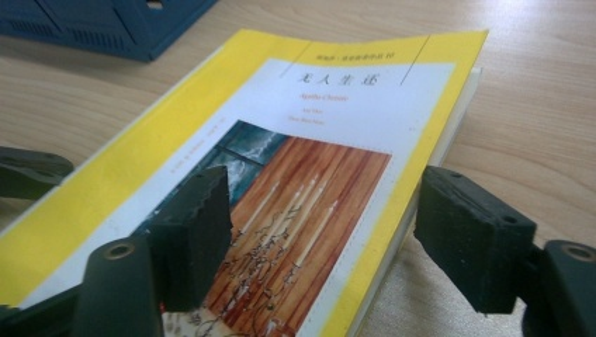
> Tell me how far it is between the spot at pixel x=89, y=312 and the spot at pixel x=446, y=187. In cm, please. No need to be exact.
Straight line: 8 cm.
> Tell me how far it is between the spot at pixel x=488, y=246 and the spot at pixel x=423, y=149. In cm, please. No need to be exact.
Straight line: 3 cm.
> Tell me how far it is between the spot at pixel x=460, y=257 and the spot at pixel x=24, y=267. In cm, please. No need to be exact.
Straight line: 15 cm.
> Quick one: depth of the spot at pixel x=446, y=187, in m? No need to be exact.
Somewhere near 0.08 m.
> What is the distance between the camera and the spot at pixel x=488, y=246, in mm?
About 64 mm from the camera.
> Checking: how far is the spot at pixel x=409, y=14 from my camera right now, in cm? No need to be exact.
It's about 21 cm away.
